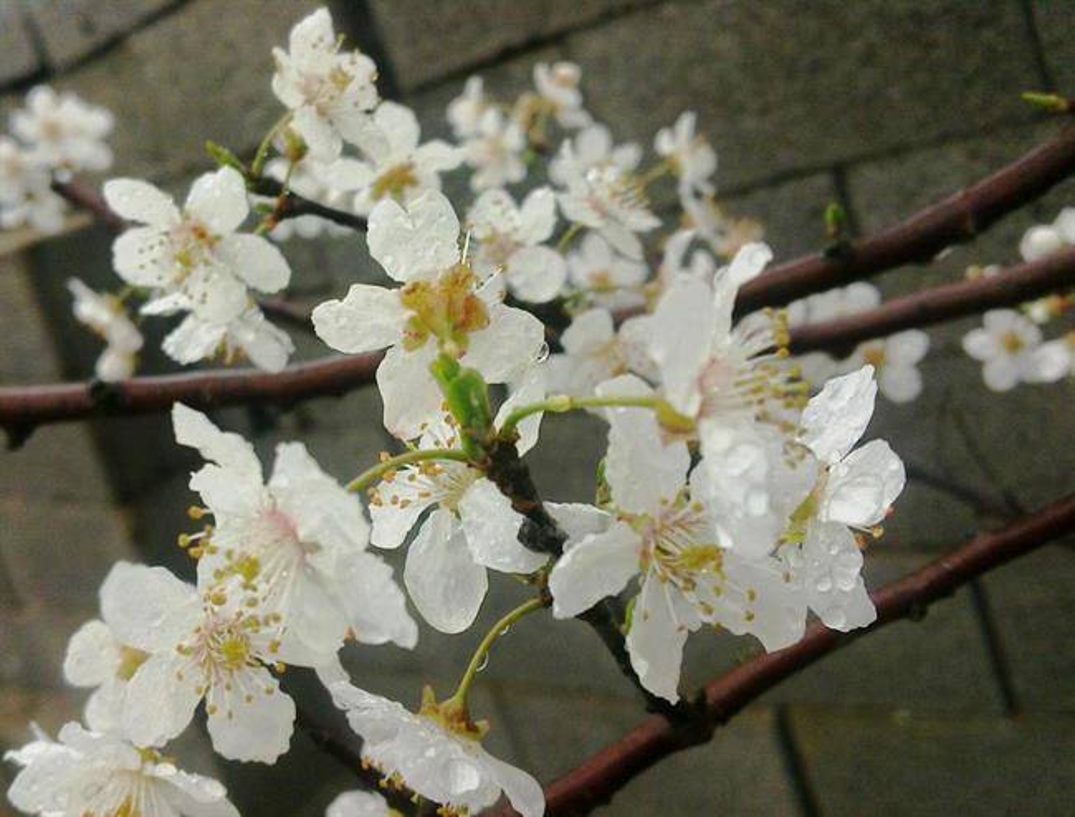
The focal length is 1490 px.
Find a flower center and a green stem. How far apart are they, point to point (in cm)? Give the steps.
Flower center: at (444, 311), depth: about 12.3 cm
Green stem: at (596, 404), depth: about 10.7 cm
Difference across the image: about 1.4 cm
Depth difference = 12.3 - 10.7 = 1.6 cm
Distance = sqrt(difference across the image^2 + depth difference^2) = sqrt(1.4^2 + 1.6^2) = 2.1 cm
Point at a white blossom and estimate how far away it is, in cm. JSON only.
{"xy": [668, 554], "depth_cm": 12.1}
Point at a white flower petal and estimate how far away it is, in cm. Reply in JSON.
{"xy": [657, 640], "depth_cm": 11.8}
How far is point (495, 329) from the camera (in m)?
0.124
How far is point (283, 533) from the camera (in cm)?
11.9
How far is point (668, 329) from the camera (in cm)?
10.6
